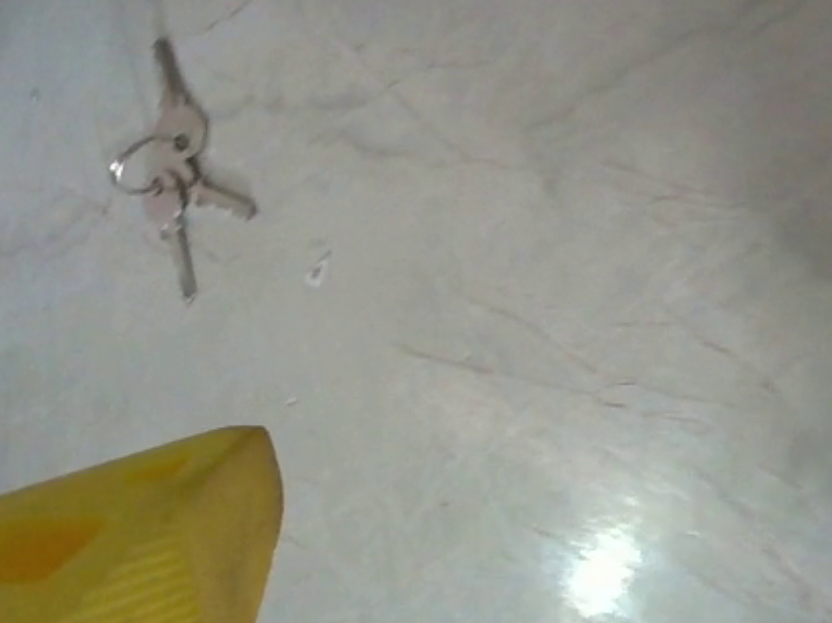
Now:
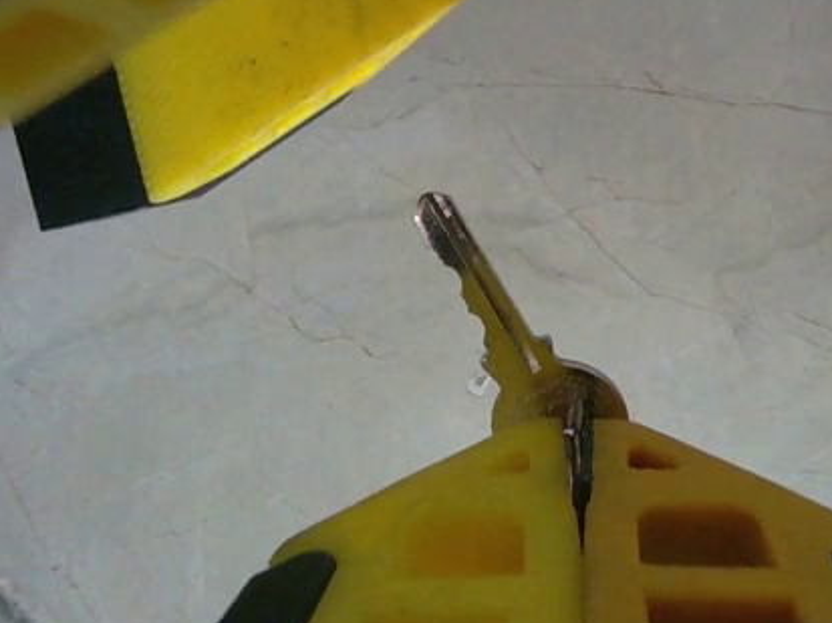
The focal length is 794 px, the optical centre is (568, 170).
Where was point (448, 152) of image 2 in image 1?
[275, 44]
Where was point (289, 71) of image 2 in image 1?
moved
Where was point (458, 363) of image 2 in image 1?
[296, 258]
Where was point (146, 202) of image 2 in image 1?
moved
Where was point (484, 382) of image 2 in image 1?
[320, 272]
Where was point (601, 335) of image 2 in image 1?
[422, 209]
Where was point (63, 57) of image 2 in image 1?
moved
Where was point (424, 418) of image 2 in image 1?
[266, 318]
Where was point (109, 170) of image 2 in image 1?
moved
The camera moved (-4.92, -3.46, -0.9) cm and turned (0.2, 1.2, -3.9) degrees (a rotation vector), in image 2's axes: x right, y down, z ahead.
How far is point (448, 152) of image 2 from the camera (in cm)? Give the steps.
In image 1: (275, 44)
Lens distortion: small
Without the rotation = (275, 44) rotated by (-0.2, -1.2, 3.9) degrees = (265, 26)
Disparity in x = 265 - 448 = -183 px
Pixels from centre = 265 - 568 = -303 px
Depth = (focal length · move right - pixels from centre · move ahead) / disparity = (794 · (-4.92) - (-303) · (-0.9)) / (-183) = (-3906.48 - 272.7) / (-183) = -4179.18 / (-183) = 22.8 cm
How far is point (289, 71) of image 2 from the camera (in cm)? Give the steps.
In image 1: it moved, so can't triangulate
Estimated depth ≈ 11.9 cm
